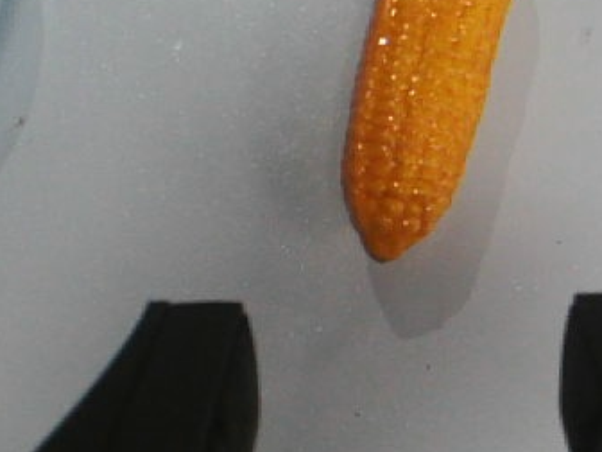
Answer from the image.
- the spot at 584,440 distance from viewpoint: 4.1 in
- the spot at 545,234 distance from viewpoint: 11.3 in
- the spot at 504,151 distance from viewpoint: 11.6 in
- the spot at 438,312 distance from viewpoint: 11.3 in
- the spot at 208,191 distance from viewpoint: 12.0 in
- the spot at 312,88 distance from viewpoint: 12.1 in
